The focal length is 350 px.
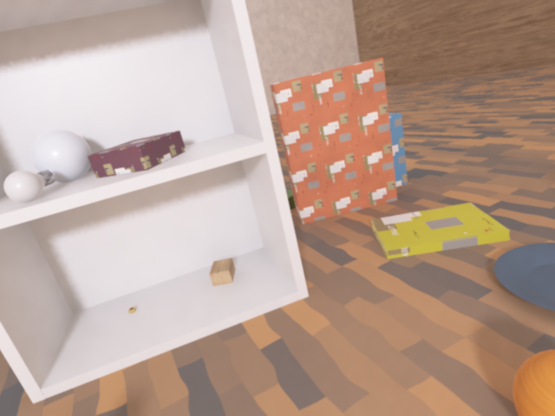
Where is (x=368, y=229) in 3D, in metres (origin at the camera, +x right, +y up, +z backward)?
(0.164, -0.038, -0.629)

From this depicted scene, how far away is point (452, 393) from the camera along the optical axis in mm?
305

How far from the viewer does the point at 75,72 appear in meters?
0.459

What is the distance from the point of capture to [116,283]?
1.812ft

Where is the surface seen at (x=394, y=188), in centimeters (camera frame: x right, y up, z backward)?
(23.8, 4.0, -71.3)

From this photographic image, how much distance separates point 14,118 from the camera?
0.450 m

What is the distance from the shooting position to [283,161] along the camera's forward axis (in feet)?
4.230

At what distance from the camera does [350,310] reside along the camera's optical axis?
43.3cm

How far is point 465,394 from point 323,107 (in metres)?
0.491

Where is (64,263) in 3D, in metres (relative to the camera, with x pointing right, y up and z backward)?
(-0.326, -0.084, -0.518)

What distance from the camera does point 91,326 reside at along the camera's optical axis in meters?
0.495

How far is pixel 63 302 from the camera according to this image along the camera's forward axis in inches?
20.55

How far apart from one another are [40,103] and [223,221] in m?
0.308

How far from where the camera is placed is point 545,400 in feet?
0.748
